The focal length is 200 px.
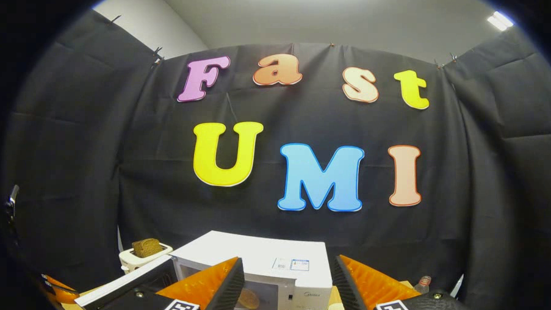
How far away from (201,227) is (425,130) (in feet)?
3.78

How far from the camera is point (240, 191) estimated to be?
2.533ft

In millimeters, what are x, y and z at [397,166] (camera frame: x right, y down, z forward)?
(513, 43, 703)

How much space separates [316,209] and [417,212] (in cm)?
46.4

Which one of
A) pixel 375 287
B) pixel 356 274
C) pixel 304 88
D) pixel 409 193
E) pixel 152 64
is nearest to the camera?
pixel 375 287

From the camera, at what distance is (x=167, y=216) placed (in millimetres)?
784

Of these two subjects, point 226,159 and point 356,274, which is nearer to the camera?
point 356,274

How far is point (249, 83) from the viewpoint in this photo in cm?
86.3

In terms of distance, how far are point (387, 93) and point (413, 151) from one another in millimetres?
328

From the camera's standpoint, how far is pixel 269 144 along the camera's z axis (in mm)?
796

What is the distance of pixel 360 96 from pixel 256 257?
820 mm

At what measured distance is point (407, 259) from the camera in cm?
60.2

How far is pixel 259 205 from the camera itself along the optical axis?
0.75 m

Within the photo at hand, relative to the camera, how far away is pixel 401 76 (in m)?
0.77

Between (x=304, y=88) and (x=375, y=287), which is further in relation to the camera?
(x=304, y=88)

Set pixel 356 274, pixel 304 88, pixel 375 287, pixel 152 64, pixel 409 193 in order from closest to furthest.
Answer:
pixel 375 287 → pixel 356 274 → pixel 409 193 → pixel 304 88 → pixel 152 64

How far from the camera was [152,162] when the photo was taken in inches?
32.95

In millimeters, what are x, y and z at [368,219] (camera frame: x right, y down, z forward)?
(377, 290, 684)

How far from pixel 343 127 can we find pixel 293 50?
1.803 feet

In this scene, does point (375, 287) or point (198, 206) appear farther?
point (198, 206)

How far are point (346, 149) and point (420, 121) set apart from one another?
42.7cm

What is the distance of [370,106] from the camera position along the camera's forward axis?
2.527 ft

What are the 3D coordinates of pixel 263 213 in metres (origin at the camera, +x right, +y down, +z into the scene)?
(-0.051, 0.263, 0.747)
